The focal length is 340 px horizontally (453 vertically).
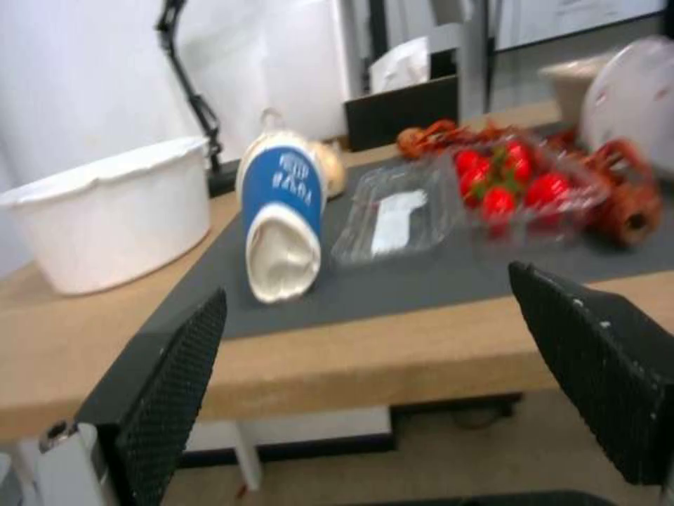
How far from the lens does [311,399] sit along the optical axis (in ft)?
0.685

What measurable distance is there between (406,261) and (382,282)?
0.031 m

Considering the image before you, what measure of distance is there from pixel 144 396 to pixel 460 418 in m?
1.246

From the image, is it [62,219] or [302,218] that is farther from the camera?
[62,219]

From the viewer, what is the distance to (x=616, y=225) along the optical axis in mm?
226

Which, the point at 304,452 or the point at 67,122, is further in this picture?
the point at 304,452

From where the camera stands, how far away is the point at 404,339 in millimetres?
213

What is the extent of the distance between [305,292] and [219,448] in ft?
3.425

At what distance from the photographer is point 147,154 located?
0.528m

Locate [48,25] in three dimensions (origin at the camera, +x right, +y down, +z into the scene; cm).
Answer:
(-69.8, -41.8, 81.4)

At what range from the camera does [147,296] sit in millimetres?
349

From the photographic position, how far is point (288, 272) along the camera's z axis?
26.8 centimetres

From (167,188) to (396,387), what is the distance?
307 millimetres

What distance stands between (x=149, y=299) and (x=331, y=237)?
189 millimetres

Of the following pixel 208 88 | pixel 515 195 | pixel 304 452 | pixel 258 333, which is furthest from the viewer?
pixel 304 452

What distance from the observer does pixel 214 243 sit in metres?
0.431

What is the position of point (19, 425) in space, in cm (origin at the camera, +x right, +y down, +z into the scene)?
(-23.5, 9.3, 24.9)

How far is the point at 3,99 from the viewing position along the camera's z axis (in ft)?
2.880

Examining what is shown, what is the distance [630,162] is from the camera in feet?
0.873

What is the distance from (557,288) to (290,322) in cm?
18.6

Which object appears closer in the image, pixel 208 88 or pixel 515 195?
pixel 515 195

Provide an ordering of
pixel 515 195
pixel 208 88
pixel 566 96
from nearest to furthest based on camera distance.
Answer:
pixel 515 195 → pixel 566 96 → pixel 208 88

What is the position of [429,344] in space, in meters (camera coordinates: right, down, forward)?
(0.055, 0.039, 0.205)
